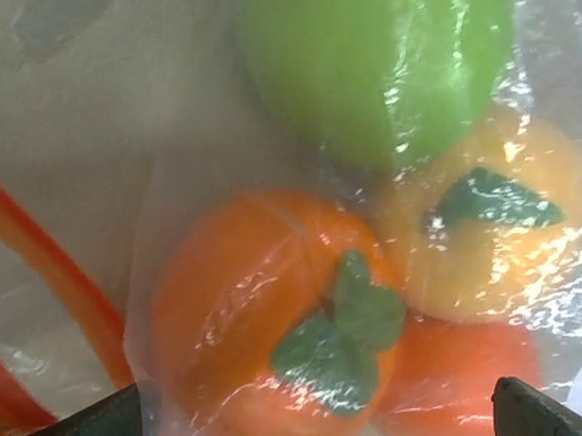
(1) From the fingertips, how far forward (along the gripper axis) is the green fruit @ [375, 45] in cm? Round it.
Solution: Approximately 6 cm.
(2) Align with the green fruit @ [375, 45]: left or right?
Solution: Going by the photo, right.
